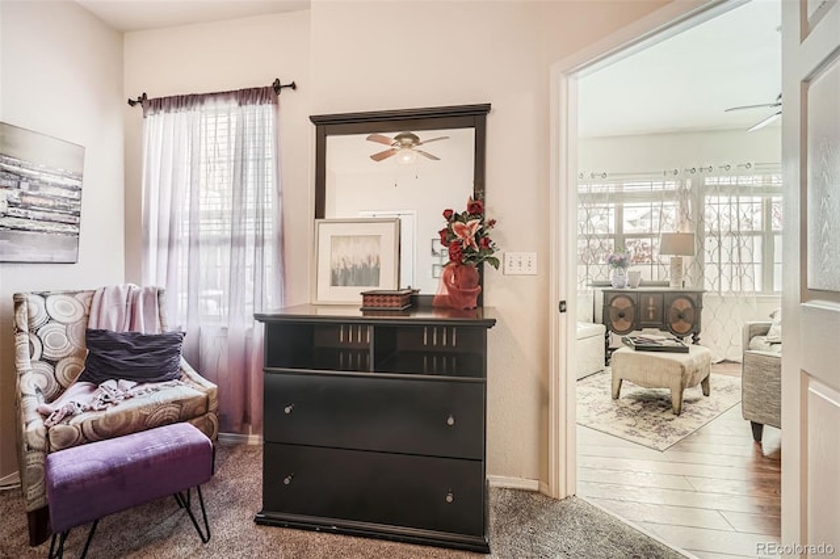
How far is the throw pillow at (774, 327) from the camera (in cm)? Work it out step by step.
Edges: (779, 307), (778, 343)
Actual size ≈ 27.3 cm
Size in the image = √((779 - 778)² + (343 - 307)²) = 36 px
Focal length ≈ 400 px
Depth = focal length × actual size / size in the image = 400 × 27.3 / 36 = 303.3 cm
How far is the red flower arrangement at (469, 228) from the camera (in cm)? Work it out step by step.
Edges: (470, 196), (470, 264)
Actual size ≈ 33.7 cm
Size in the image = 264 - 196 = 68 px
Depth = focal length × actual size / size in the image = 400 × 33.7 / 68 = 198.2 cm
